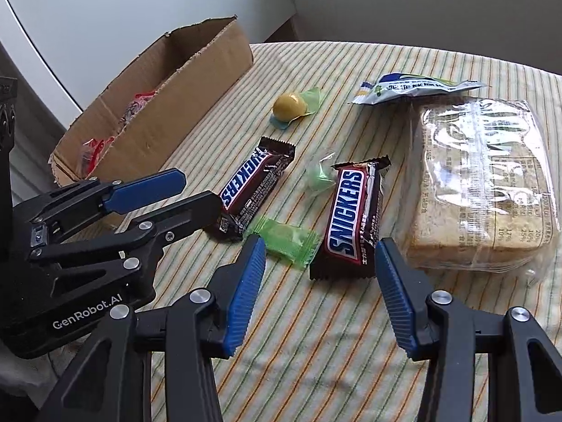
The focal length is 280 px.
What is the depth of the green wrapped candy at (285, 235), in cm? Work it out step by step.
Actual size ≈ 2.2 cm
Opposite edges: (276, 256), (291, 224)
Size in pixels = √((291 − 276)² + (256 − 224)²) = 35 px
Depth = focal length × actual size / size in pixels = 280 × 2.2 / 35 = 17.6 cm
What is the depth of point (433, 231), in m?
0.12
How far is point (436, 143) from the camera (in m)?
0.15
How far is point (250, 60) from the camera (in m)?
0.31
